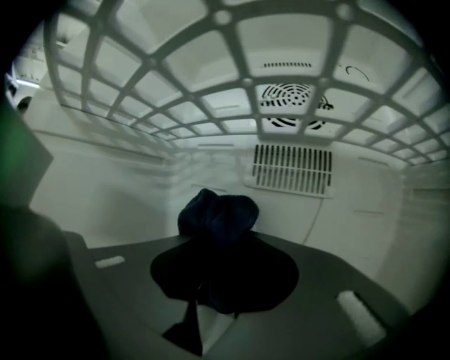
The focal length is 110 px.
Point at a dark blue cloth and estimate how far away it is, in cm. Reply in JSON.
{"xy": [221, 219], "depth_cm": 8.9}
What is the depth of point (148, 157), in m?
0.127
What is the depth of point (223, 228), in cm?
8.6
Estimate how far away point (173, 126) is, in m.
0.098
